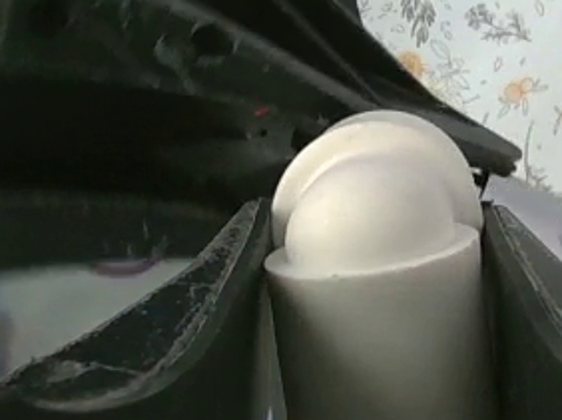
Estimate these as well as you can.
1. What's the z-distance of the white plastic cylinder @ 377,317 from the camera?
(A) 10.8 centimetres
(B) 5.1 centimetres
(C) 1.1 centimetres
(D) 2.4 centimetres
(A)
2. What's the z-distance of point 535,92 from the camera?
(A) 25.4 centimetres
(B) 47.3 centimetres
(B)
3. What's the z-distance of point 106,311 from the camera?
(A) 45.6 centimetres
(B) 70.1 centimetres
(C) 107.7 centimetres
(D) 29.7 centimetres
(B)
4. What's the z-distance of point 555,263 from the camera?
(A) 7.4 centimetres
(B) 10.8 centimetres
(B)
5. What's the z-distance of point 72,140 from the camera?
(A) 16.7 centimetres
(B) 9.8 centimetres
(A)
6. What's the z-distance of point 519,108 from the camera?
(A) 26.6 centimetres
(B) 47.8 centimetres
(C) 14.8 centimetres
(B)
